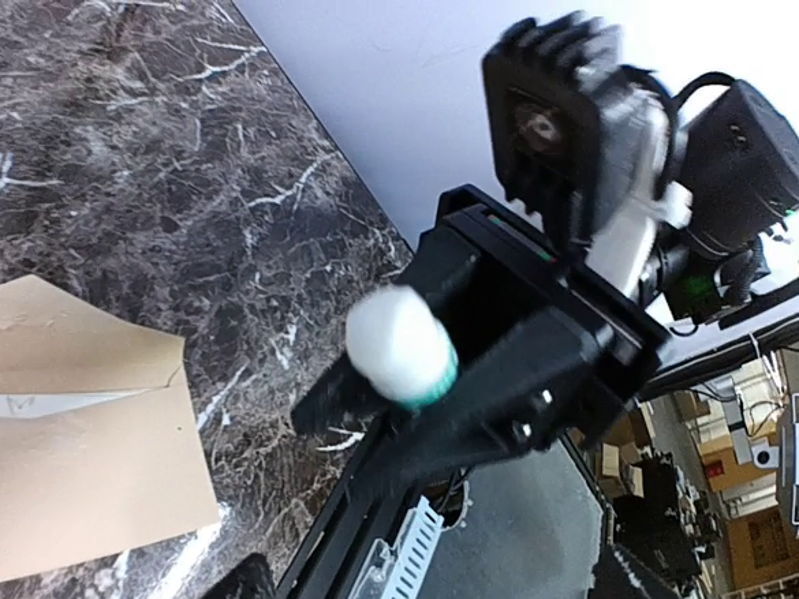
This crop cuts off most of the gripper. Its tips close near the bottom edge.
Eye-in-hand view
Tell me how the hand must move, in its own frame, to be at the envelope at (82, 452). 19.5 centimeters left; 6.1 centimeters down; 9.8 centimeters forward
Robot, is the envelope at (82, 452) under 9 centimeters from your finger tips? No
